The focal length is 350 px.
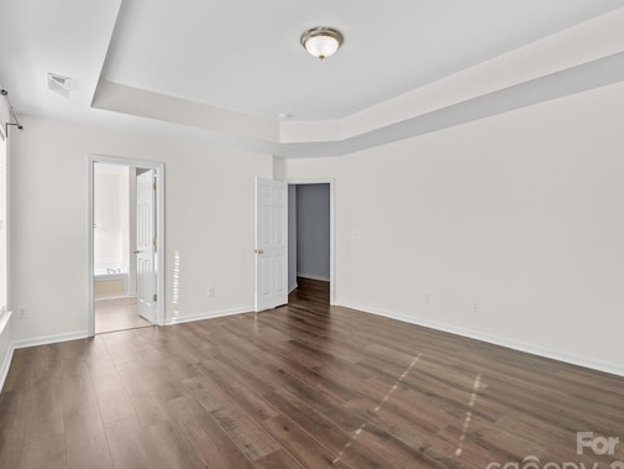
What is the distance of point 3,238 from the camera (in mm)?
3482

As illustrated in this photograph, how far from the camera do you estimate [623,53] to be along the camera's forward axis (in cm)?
270

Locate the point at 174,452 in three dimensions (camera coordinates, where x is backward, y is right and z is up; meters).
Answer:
(-2.00, -0.80, -1.27)

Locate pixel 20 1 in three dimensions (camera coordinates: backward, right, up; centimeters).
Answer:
(-211, -176, 140)

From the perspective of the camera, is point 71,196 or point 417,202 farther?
point 417,202

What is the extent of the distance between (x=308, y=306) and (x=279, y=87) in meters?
3.54

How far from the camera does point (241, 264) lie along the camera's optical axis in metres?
5.51

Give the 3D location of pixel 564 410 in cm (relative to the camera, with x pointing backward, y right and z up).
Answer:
(-250, 182, -127)

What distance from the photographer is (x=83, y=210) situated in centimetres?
418

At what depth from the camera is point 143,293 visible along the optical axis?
17.0ft

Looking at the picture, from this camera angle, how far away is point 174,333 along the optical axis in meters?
4.33

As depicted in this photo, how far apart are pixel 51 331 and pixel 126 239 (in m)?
3.32

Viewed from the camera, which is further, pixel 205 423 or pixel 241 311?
pixel 241 311

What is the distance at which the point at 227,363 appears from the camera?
334 centimetres

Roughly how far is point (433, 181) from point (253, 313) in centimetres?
328

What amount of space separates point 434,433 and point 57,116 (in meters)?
4.85

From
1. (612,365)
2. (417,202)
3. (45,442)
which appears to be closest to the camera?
(45,442)

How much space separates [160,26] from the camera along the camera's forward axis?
2784mm

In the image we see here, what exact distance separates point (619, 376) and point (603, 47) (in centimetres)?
276

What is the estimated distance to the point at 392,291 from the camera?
5.18 meters

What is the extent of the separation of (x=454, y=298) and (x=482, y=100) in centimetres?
232

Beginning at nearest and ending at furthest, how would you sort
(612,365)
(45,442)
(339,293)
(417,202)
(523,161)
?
(45,442)
(612,365)
(523,161)
(417,202)
(339,293)

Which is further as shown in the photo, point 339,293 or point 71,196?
point 339,293
